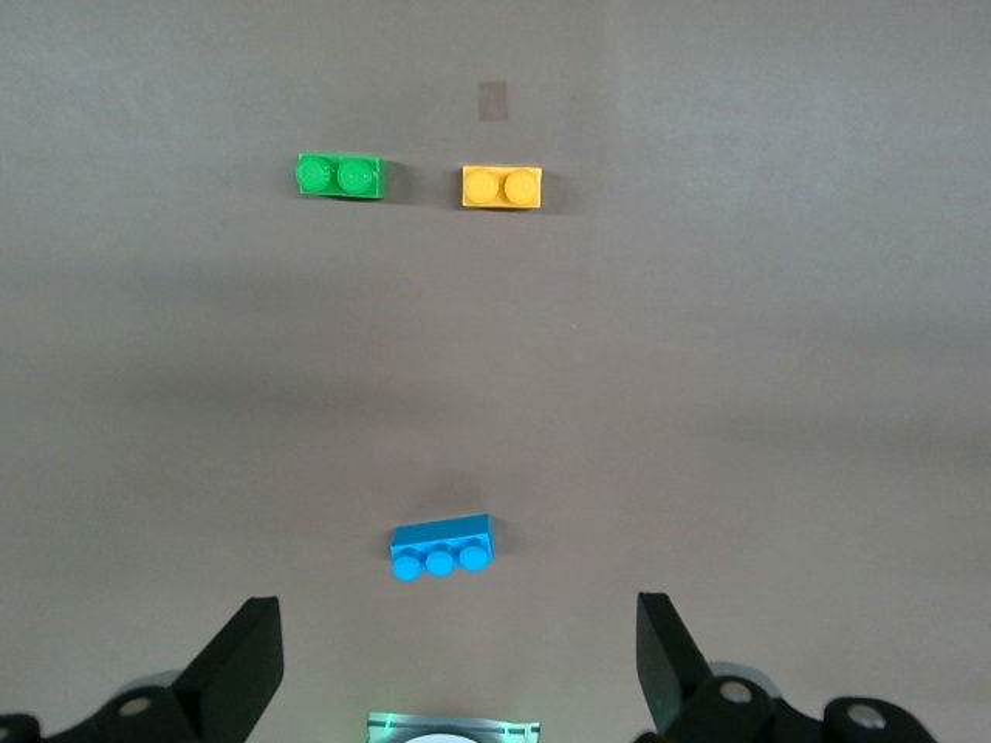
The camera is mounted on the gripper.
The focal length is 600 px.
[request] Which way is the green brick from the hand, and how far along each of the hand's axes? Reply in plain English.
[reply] 12.6 cm to the left, 19.4 cm up and 31.8 cm forward, relative to the hand.
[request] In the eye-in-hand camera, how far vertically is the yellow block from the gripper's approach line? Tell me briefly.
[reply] Should be 18.4 cm up.
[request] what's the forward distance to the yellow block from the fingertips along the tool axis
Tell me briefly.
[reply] 32.0 cm forward.
